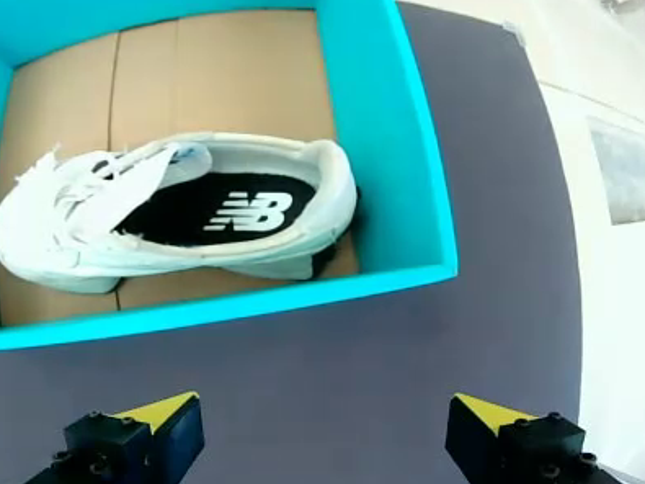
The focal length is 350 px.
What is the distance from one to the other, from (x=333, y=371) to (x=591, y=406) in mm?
1901

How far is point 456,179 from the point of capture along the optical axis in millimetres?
333

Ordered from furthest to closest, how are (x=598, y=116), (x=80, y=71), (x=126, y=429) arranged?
(x=598, y=116) > (x=80, y=71) > (x=126, y=429)

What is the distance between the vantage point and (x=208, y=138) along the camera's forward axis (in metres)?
0.187

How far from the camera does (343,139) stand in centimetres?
29.1

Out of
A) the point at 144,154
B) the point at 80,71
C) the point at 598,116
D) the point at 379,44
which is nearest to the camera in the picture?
the point at 144,154

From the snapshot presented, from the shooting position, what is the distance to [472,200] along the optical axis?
334 millimetres

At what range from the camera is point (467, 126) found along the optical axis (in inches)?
13.60

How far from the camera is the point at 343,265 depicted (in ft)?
0.954

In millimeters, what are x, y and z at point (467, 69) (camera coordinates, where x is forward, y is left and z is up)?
(359, -176, 216)

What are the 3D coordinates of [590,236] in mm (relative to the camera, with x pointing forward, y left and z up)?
(1356, -1350, 66)

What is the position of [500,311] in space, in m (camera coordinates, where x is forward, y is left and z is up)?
(0.324, -0.189, -0.070)

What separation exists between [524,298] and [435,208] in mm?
250

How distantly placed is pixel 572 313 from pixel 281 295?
407mm

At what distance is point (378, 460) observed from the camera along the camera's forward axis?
0.917ft

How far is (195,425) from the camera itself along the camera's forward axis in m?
0.099

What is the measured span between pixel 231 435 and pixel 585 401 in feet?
6.159

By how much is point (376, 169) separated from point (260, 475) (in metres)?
0.277

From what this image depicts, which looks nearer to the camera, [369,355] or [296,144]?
[296,144]

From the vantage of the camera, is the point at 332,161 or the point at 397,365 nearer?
the point at 332,161

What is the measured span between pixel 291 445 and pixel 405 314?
0.518 ft

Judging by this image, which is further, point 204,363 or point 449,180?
point 449,180

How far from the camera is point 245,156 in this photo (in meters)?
0.211
